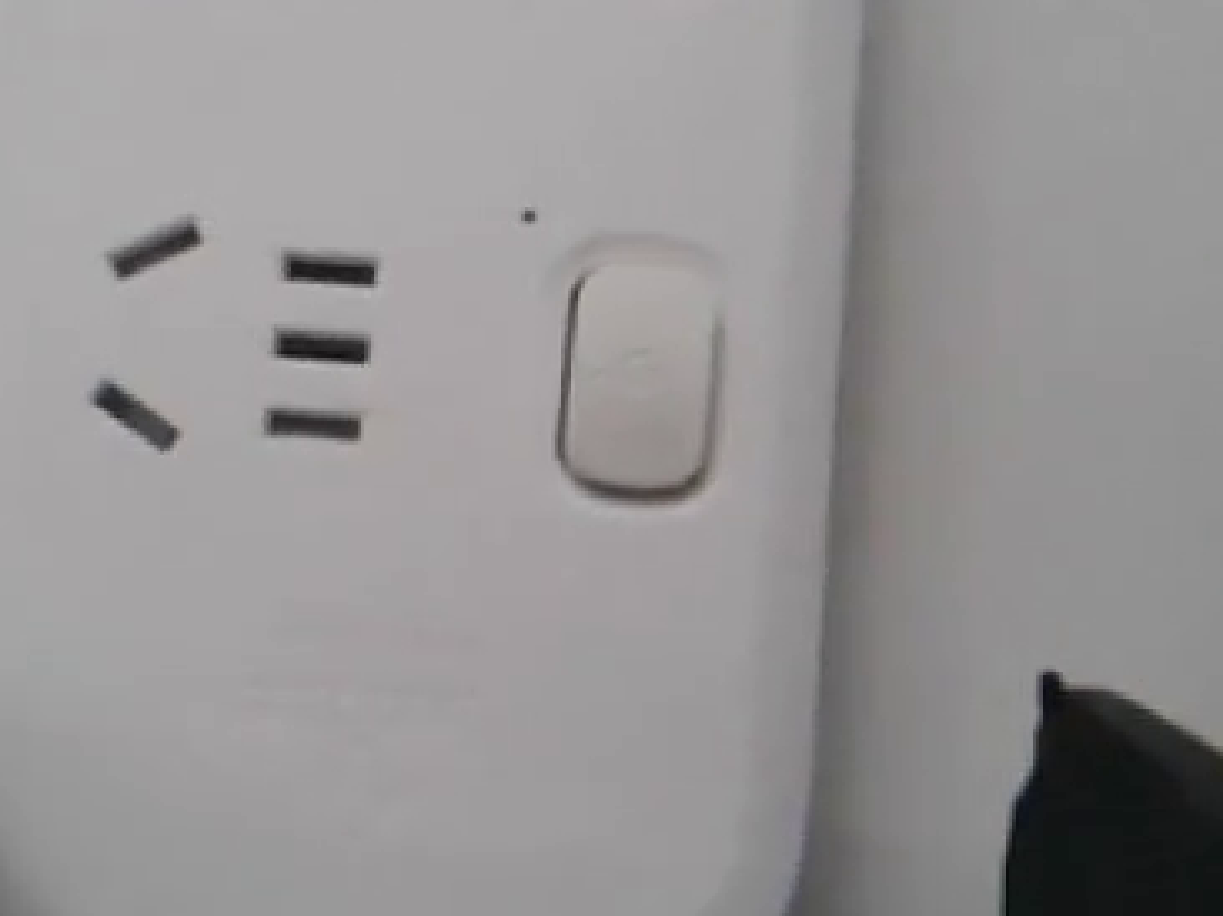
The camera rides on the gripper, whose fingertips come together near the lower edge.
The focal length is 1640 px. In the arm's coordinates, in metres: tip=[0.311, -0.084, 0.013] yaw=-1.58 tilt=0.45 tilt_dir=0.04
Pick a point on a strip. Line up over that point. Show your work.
Strip: at (392, 583)
Where the gripper would land: (472, 874)
Error right in the image ≈ -0.005 m
Error up in the image ≈ 0.022 m
Image right, in the arm's axes = (cos(yaw), sin(yaw)) = (cos(-1.58), sin(-1.58)) = (-0.009, -1.000)
Image up, in the arm's axes = (-sin(yaw), cos(yaw)) = (1.000, -0.009)
Move = error right * image right + error up * image up = -0.005 * (-0.009, -1.000) + 0.022 * (1.000, -0.009) = (0.022, 0.005) m
Goal = tip + move = (0.311, -0.084) + (0.022, 0.005) = (0.333, -0.079) m
Length of the move = sqrt(0.022^2 + 0.005^2) = 0.023 m
Lined up to begin with (within 0.02 m)? 0.023 >= 0.02, so no
